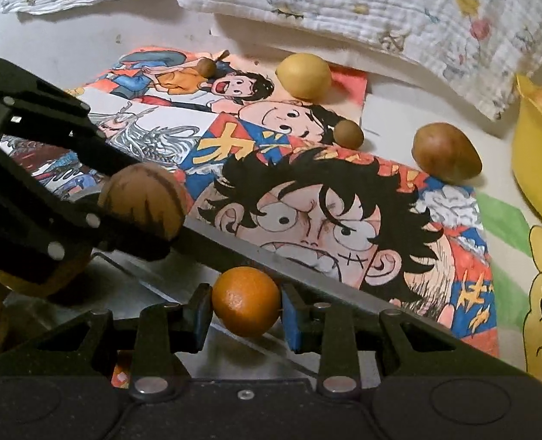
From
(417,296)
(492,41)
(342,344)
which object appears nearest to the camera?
(342,344)

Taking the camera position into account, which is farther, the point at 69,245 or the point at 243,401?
the point at 69,245

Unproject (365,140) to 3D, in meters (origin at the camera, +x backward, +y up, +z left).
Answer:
(-0.312, 0.080, -0.098)

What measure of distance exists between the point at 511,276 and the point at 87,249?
28.8 cm

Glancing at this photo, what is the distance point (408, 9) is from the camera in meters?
0.275

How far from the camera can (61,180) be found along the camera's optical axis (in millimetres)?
237

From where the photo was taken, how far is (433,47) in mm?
290

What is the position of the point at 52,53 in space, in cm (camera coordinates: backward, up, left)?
(-50.0, 35.9, 46.0)

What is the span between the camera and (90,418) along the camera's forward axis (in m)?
0.040

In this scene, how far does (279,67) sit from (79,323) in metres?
0.345

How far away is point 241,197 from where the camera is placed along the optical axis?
9.71 inches

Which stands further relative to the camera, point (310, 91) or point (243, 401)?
point (310, 91)

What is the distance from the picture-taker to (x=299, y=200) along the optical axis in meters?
0.245

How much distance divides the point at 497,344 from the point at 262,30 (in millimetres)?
403

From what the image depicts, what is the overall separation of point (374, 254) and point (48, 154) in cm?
30.5

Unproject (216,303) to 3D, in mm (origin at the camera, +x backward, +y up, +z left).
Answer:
(-137, -37, 23)

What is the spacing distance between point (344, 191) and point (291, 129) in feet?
0.322

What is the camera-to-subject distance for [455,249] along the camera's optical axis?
8.66 inches

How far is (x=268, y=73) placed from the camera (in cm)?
39.5

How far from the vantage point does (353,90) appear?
37.6 centimetres

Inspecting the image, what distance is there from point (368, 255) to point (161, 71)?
359 millimetres

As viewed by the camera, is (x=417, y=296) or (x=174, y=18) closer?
(x=417, y=296)

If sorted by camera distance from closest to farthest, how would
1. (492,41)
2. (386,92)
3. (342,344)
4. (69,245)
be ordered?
(342,344)
(69,245)
(492,41)
(386,92)
